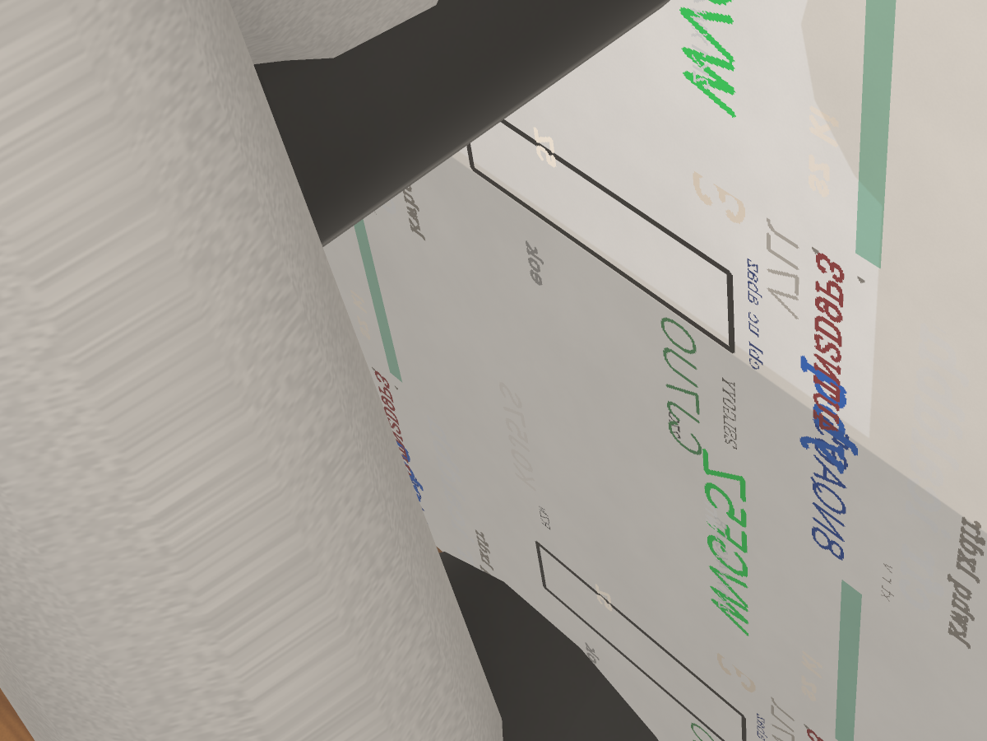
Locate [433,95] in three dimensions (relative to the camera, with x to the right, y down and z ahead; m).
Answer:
(-0.010, -0.044, 0.300)

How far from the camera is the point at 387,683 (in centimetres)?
26.4

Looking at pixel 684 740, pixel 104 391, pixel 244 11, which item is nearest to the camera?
pixel 104 391

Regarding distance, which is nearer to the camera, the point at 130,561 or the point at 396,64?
the point at 130,561

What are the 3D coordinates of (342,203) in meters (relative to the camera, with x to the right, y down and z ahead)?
(-0.024, -0.027, 0.304)

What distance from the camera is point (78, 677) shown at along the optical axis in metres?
0.24

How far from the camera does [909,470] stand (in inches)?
28.21

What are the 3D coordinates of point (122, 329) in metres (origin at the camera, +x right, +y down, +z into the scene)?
(-0.041, -0.005, 0.210)

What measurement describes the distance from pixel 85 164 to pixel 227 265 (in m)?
0.03

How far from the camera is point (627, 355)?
84.5cm

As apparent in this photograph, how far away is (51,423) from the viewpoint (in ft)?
0.70

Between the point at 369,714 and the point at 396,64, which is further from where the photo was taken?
the point at 396,64

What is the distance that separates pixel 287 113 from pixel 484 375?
2.330 ft

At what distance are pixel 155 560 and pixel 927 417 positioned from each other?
1.630 ft

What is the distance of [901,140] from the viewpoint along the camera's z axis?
0.60 meters

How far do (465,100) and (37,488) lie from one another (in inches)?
4.62

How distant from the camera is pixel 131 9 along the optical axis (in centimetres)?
19.6

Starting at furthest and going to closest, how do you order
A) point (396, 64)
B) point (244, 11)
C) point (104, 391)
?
point (396, 64) → point (244, 11) → point (104, 391)

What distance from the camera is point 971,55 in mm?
552

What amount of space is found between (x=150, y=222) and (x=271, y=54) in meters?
0.07

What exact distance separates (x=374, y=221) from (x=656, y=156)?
0.944 feet

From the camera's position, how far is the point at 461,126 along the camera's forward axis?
31.4 centimetres
